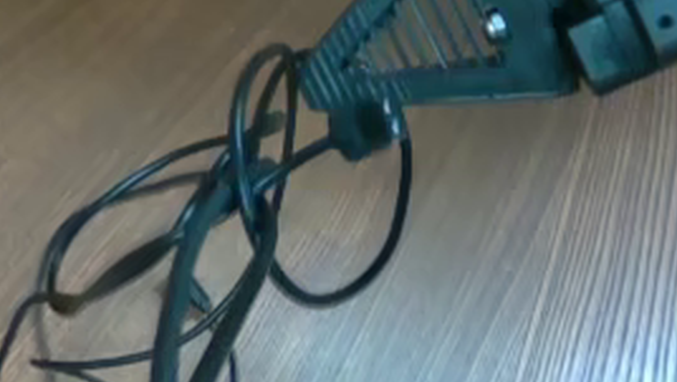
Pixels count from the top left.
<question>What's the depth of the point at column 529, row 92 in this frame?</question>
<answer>Somewhere near 0.234 meters.</answer>
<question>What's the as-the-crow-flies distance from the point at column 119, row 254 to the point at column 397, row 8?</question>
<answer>I'd say 0.287 meters.</answer>
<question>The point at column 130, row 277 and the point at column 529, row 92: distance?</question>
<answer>0.303 meters</answer>
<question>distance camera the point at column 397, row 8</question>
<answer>Roughly 0.250 meters.</answer>
